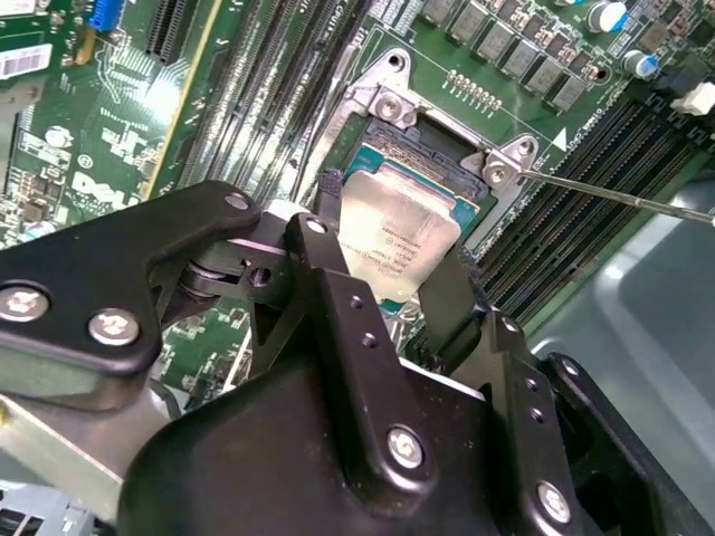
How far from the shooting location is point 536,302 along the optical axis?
0.20 meters

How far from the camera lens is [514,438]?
0.08 metres

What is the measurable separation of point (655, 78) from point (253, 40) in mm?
133

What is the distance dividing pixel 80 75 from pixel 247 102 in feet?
0.19

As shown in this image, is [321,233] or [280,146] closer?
[321,233]

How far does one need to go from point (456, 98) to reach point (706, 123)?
8.1 centimetres

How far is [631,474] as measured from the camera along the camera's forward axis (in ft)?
0.28

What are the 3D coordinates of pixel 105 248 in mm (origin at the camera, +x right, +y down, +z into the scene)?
(-42, -3, 73)

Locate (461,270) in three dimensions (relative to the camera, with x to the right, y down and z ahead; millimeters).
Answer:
(34, 2, 142)

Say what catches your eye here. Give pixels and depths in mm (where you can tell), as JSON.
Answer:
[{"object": "socket", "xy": [431, 159], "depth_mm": 161}, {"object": "thin lever", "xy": [627, 195]}, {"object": "cpu", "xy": [409, 241], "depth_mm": 149}]

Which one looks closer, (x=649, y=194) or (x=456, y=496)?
(x=456, y=496)

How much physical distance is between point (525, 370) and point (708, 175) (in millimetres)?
126

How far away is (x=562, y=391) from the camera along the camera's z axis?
10.7 centimetres

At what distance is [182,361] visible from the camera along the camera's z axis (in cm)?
22.0

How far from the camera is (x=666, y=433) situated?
138mm

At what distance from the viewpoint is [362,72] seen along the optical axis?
147mm

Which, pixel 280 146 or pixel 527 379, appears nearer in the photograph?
pixel 527 379

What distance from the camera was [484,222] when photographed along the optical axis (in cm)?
17.5
